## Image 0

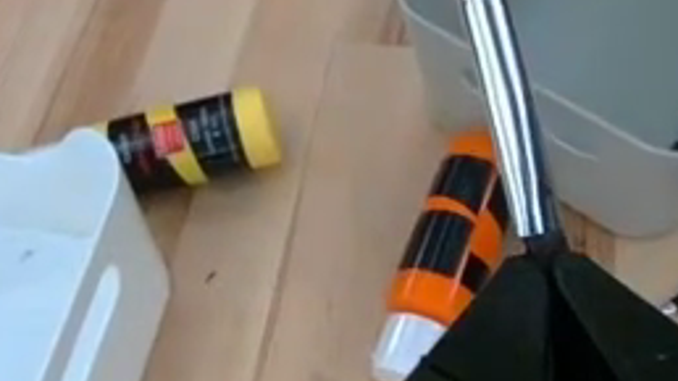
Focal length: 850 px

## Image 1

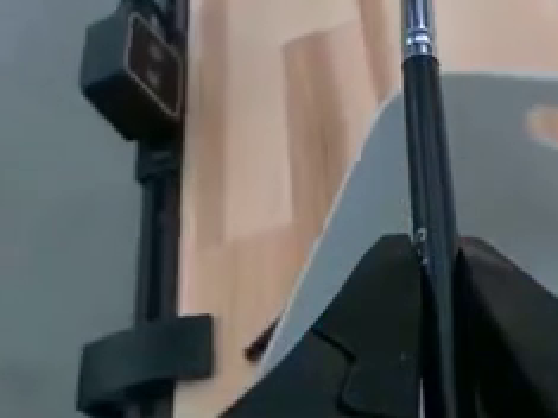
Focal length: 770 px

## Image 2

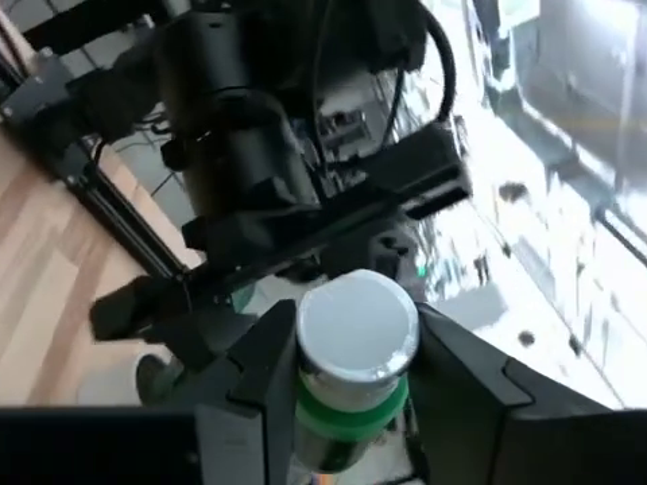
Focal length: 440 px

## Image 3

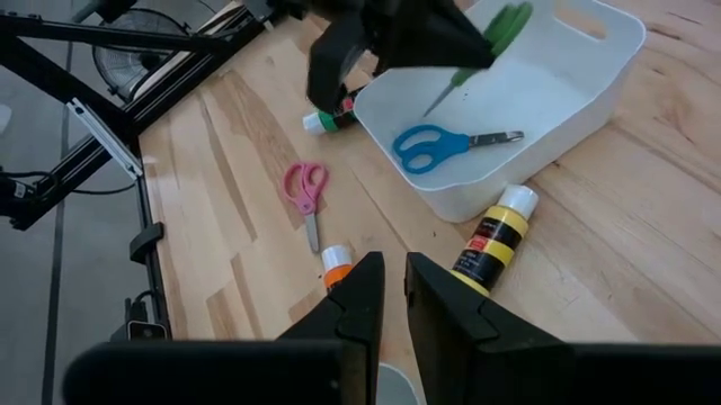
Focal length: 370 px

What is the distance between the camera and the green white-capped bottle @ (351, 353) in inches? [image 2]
3.4 inches

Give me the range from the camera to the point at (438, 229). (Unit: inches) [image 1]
4.0 inches

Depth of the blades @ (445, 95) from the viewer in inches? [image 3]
15.0 inches

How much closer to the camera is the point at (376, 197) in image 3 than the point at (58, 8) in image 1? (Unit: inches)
67.3 inches

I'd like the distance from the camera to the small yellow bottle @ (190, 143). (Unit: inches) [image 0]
13.8 inches

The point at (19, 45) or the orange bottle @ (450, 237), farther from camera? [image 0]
the point at (19, 45)

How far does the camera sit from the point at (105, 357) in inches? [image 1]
12.9 inches

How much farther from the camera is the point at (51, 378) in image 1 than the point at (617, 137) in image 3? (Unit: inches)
44.3 inches

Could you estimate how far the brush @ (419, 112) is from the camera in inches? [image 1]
4.4 inches

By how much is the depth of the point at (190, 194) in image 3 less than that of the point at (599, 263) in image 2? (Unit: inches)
124.3 inches

